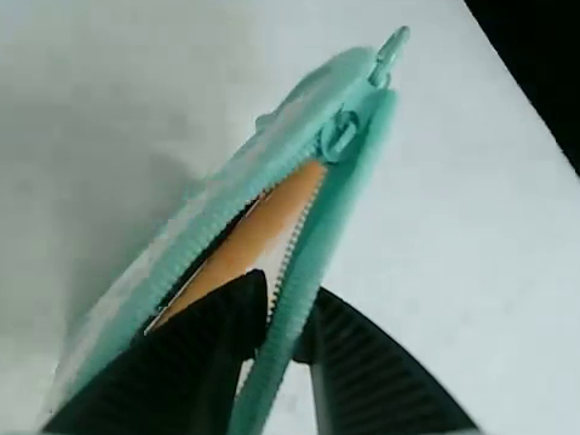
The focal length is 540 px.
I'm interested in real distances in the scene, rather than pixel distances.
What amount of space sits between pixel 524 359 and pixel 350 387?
31.3cm

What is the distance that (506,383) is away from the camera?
36.2 centimetres

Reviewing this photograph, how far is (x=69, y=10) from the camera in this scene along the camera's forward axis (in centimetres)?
28.8

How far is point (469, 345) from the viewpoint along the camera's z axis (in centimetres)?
35.3

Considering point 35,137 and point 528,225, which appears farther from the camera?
point 528,225

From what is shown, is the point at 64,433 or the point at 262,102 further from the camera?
the point at 262,102

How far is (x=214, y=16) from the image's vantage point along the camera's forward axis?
31.3cm

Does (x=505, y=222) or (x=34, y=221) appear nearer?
(x=34, y=221)

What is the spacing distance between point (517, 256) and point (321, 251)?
279 mm

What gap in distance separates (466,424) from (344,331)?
34 mm

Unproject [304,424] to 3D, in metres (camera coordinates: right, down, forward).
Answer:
(0.008, 0.118, 0.315)

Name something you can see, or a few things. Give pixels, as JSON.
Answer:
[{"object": "orange pencil", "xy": [248, 244]}]

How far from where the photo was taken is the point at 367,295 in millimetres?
332

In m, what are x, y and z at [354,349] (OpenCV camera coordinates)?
(0.013, 0.026, 0.109)

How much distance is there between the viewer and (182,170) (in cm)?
30.1

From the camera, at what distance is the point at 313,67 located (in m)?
0.329

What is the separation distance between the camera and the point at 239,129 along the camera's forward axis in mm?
313
